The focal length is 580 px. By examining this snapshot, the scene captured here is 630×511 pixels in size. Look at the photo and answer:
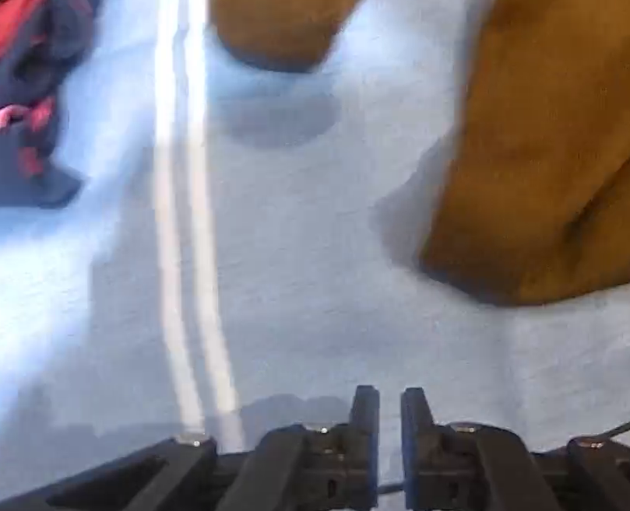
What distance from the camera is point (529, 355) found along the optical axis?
199mm

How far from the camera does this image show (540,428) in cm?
19.4

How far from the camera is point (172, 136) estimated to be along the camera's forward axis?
8.77 inches

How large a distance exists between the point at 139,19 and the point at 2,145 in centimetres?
8.0

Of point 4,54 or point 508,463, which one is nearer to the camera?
point 508,463

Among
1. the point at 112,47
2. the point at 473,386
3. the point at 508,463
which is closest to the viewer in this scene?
the point at 508,463

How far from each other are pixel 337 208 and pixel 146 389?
0.327ft

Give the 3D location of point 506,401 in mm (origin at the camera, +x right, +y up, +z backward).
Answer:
(68, -53, -197)

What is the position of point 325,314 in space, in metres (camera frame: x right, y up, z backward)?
(0.004, -0.021, -0.208)

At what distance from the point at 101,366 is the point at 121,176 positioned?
2.95 inches

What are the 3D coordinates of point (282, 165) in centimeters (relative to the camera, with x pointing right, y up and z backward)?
(-1.2, 3.3, -21.5)

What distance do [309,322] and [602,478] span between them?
5.55 inches

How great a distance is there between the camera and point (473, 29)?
0.720ft

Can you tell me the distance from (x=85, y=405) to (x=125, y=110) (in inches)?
4.73

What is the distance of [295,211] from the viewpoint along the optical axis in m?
0.213

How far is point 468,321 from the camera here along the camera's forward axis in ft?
0.666

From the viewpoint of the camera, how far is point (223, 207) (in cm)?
21.6

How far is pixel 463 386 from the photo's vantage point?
0.656ft

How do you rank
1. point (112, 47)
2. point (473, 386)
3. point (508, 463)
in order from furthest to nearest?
point (112, 47) → point (473, 386) → point (508, 463)

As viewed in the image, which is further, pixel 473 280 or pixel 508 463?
pixel 473 280

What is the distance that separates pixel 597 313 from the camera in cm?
19.8

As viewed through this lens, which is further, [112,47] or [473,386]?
[112,47]

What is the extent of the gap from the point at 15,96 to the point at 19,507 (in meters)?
0.191
